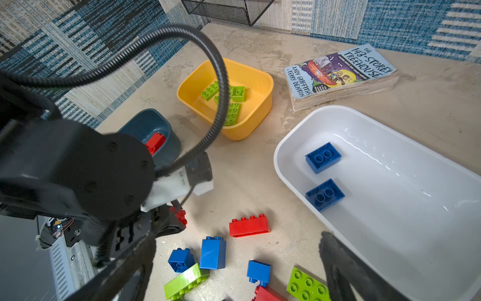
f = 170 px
What tool-frame translation puts the tip on the yellow bin located at column 258, row 80?
A) 5 centimeters left, then 4 centimeters up, then 39 centimeters forward
B) 5 centimeters right, then 4 centimeters up, then 39 centimeters forward
C) 5 centimeters left, then 4 centimeters down, then 39 centimeters forward
D) 5 centimeters right, then 4 centimeters down, then 39 centimeters forward
B)

How far across, left or right, is the red lego located at column 254, row 226 from the jaws?
A) 3 centimeters left
B) 3 centimeters right
B)

What's the depth of the red lego located at column 254, row 226 in this frame?
A) 8 centimeters
B) 28 centimeters
C) 15 centimeters
D) 5 centimeters
B)

